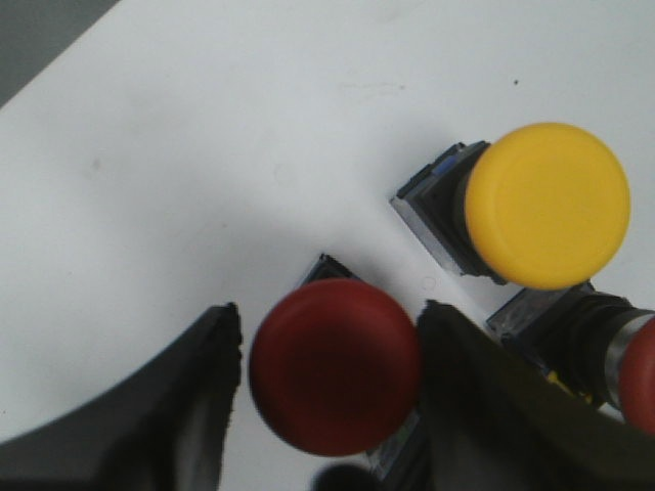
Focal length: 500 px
- point <297, 275> depth estimate: 7 in
- point <364, 227> camera depth: 7 in
- point <326, 96> distance from viewpoint: 7 in
- proximity winner point <427, 464> vs point <171, 35>: Point <427, 464>
- point <249, 115> depth from viewpoint: 7 in
- depth of point <130, 192>: 7 in
